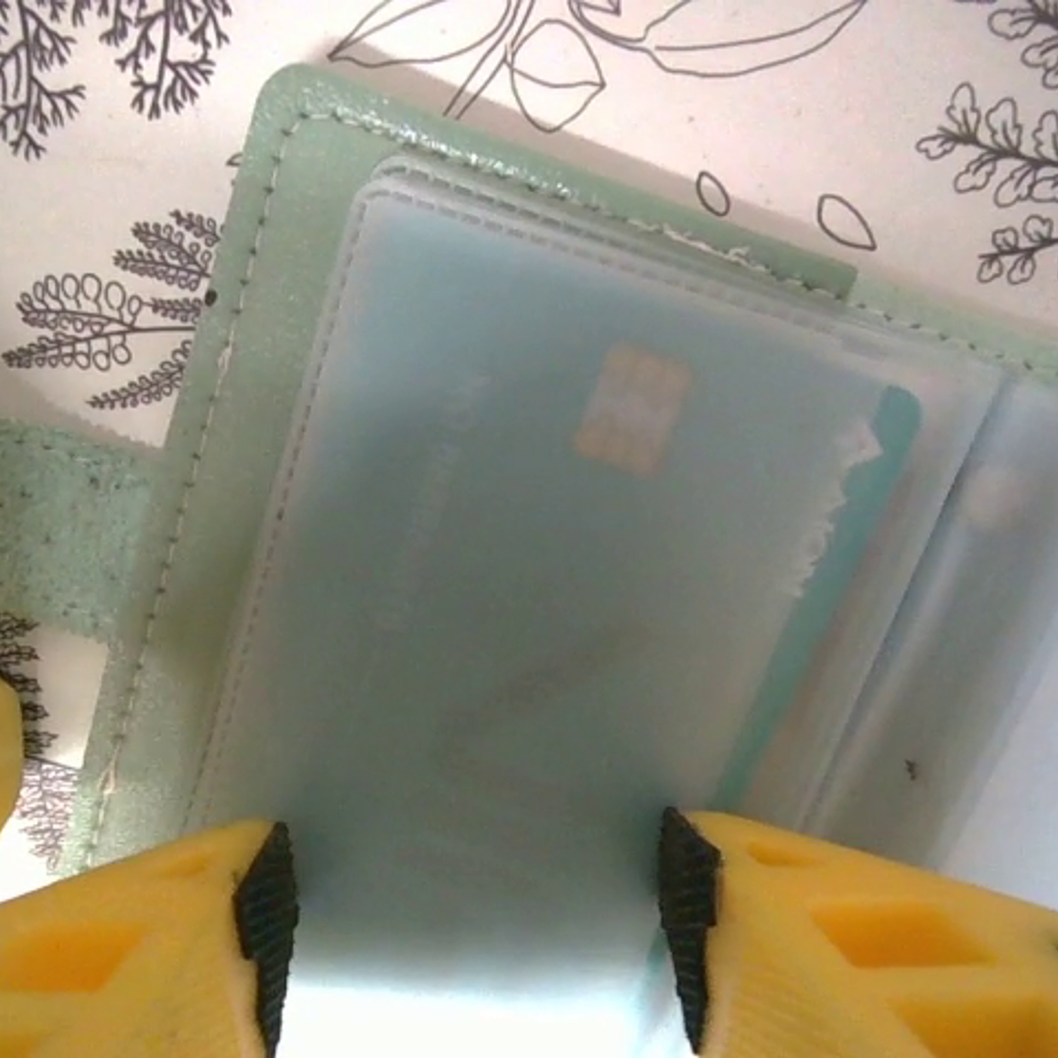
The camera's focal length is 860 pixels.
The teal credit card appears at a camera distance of 8.7 centimetres.
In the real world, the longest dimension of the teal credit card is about 8.3 centimetres.
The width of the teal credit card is 5.9 centimetres.
